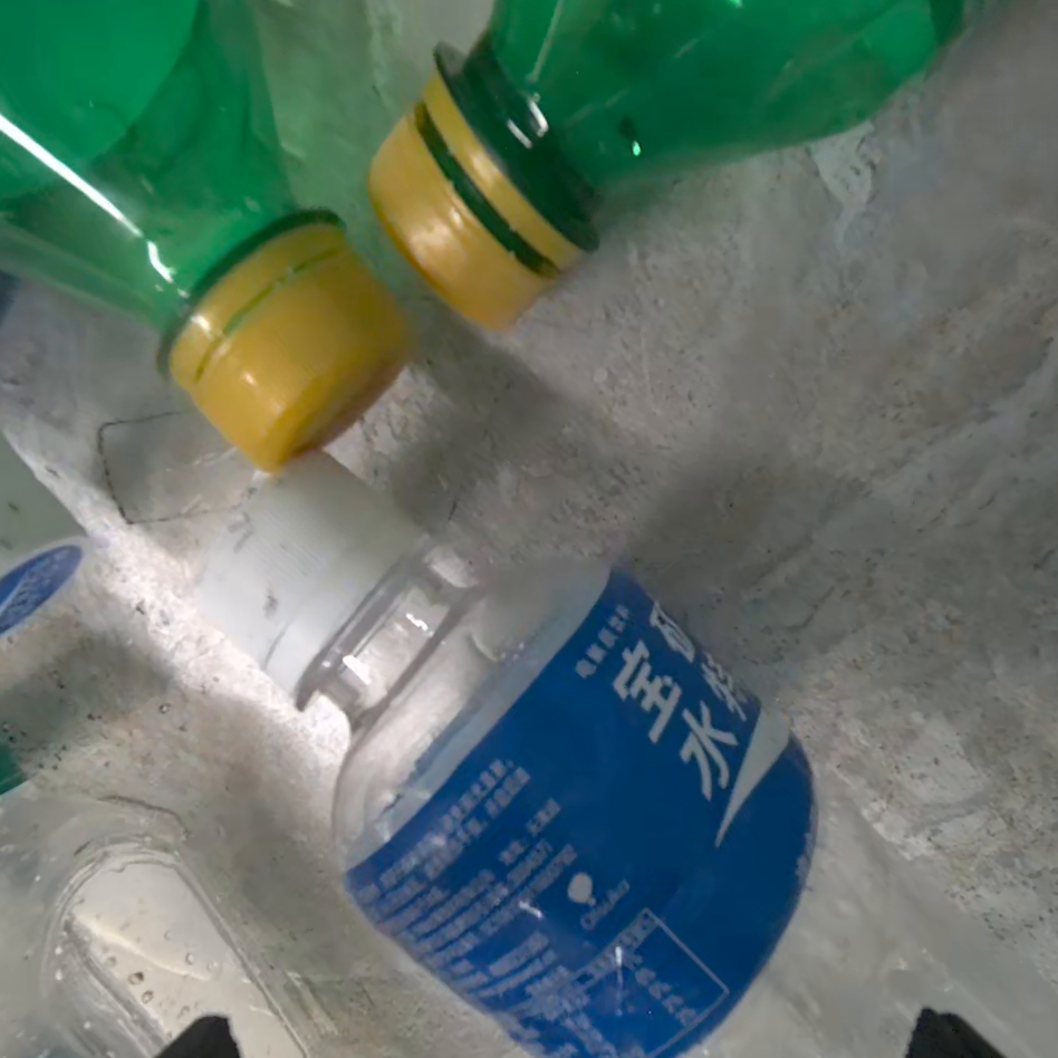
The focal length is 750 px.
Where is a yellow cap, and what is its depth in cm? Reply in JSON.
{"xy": [288, 343], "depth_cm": 9.5}
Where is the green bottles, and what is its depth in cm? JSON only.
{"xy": [21, 121], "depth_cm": 8.6}
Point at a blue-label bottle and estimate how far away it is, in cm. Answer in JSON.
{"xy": [579, 852], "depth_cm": 9.2}
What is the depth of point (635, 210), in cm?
12.7
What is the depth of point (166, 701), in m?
0.16
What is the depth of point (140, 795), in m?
0.17
